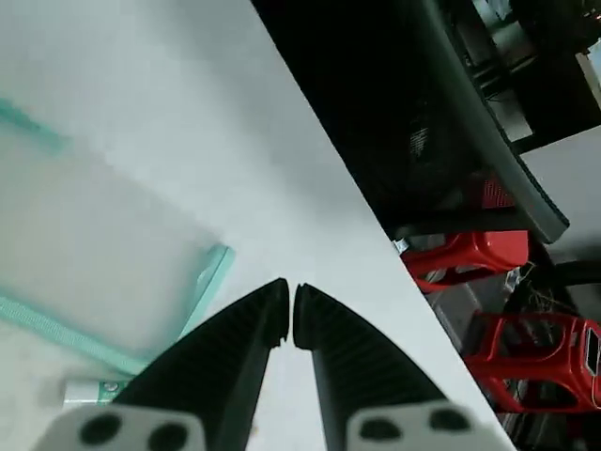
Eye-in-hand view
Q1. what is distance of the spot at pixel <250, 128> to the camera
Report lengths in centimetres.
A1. 44.1 cm

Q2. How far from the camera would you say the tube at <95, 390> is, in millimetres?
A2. 305 mm

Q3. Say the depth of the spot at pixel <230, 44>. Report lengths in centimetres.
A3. 44.9 cm

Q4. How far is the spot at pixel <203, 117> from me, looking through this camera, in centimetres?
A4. 41.1 cm

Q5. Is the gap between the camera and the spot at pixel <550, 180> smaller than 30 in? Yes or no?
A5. No

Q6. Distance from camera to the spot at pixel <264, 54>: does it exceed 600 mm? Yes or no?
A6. No

